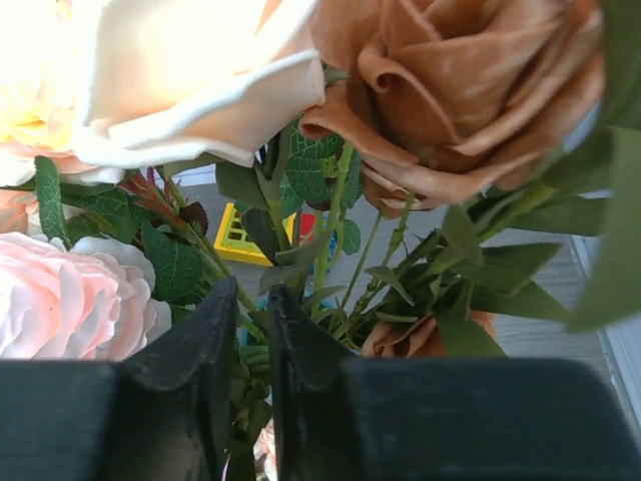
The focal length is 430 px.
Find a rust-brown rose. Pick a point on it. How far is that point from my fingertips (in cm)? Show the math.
Where the fingertips would meet: at (250, 291), depth: about 14.9 cm
Rust-brown rose: at (473, 85), depth: about 6.6 cm
Forward = object depth - fingertip depth = 6.6 - 14.9 = -8.3 cm
Right of the fingertips: about 3.6 cm
Down from the fingertips: about -4.1 cm
Total distance = sqrt(forward^2 + right^2 + down^2) = sqrt((-8.3)^2 + 3.6^2 + (-4.1)^2) = 9.9 cm
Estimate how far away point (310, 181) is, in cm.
18.5
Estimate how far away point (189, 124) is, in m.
0.063
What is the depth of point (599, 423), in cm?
3.1
